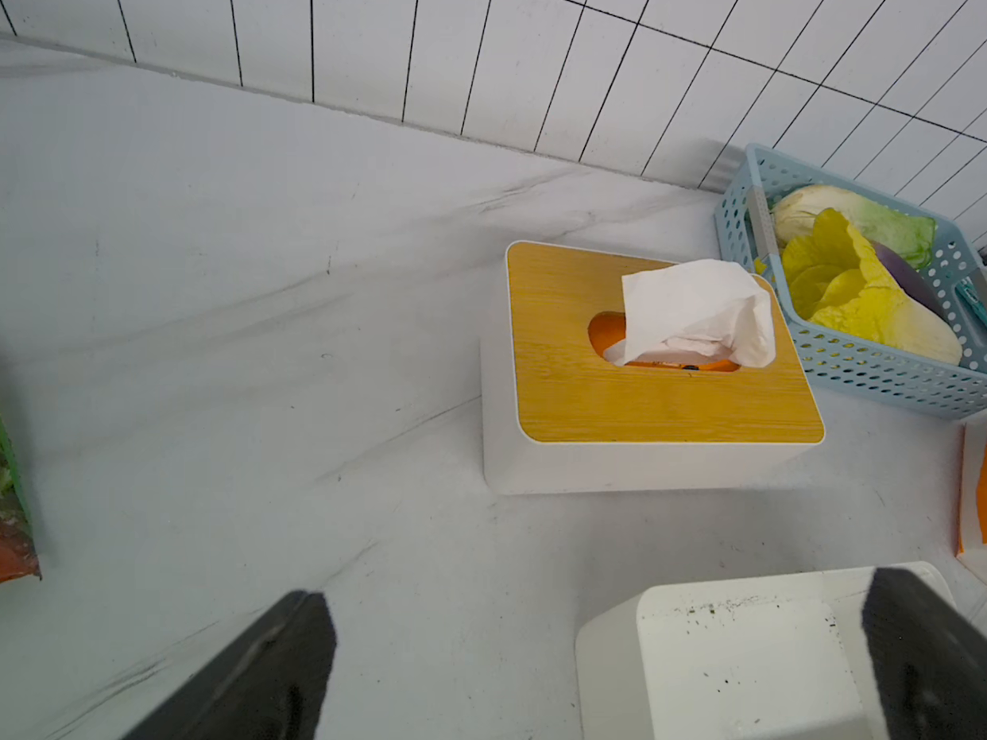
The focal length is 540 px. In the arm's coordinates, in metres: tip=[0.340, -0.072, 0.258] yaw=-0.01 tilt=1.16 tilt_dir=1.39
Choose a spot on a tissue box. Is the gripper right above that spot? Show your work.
Tissue box: pixel (621, 407)
Spot straight below the gripper: (393, 697)
Gap right in the picture ≈ 0.091 m
Gap up in the picture ≈ 0.124 m
Picture right, in the arm's axes = (cos(yaw), sin(yaw)) = (cos(-0.01), sin(-0.01)) = (1.000, -0.010)
Picture up, in the arm's axes = (-sin(yaw), cos(yaw)) = (0.010, 1.000)
Move = gap right × picture right + gap up × picture up = 0.091 × (1.000, -0.010) + 0.124 × (0.010, 1.000) = (0.092, 0.123) m
Goal = tip + move = (0.340, -0.072) + (0.092, 0.123) = (0.432, 0.051) m
Length of the move = √(0.092² + 0.123²) = 0.154 m
Lined up (within 0.02 m)? 0.154 ≥ 0.02, so no
